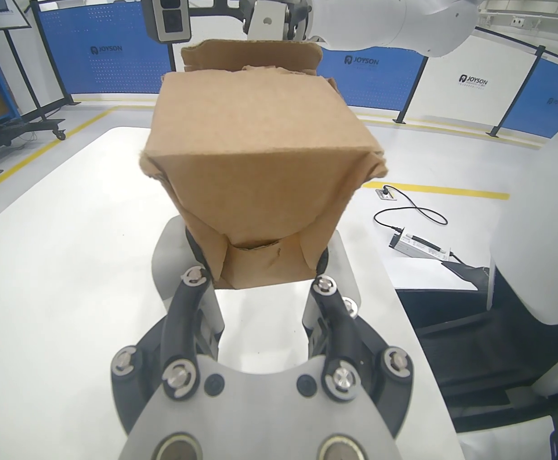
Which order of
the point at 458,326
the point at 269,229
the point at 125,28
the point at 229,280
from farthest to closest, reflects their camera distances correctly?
the point at 125,28 > the point at 458,326 > the point at 229,280 > the point at 269,229

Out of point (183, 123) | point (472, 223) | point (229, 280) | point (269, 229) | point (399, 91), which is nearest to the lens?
point (183, 123)

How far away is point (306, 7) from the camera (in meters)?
0.155

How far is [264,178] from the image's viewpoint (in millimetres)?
64

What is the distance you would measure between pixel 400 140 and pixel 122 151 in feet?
9.054

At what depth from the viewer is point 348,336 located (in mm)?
70

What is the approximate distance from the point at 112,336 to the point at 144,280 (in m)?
0.068

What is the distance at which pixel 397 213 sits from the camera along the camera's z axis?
1.467 m

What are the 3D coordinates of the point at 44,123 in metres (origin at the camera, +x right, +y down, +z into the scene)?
(-2.156, -0.989, 1.698)

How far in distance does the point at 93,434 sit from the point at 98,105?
3.716 meters

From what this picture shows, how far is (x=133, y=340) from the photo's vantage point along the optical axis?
196 mm

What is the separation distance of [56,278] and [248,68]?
0.315 m

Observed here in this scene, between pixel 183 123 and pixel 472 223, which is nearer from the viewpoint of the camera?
pixel 183 123

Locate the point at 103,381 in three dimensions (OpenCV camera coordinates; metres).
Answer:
(-0.153, 0.133, 0.166)

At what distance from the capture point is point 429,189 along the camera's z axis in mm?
1747

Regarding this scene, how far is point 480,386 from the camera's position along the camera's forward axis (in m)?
0.465

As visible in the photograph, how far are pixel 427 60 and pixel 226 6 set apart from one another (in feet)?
11.089

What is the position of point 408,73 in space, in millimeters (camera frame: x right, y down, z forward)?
(1555, -1877, 2601)

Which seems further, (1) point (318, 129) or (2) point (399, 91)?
(2) point (399, 91)

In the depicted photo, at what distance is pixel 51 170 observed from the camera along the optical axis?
1409mm

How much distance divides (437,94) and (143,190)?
3656 millimetres

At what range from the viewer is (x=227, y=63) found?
0.088 meters

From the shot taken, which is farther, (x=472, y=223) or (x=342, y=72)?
(x=342, y=72)
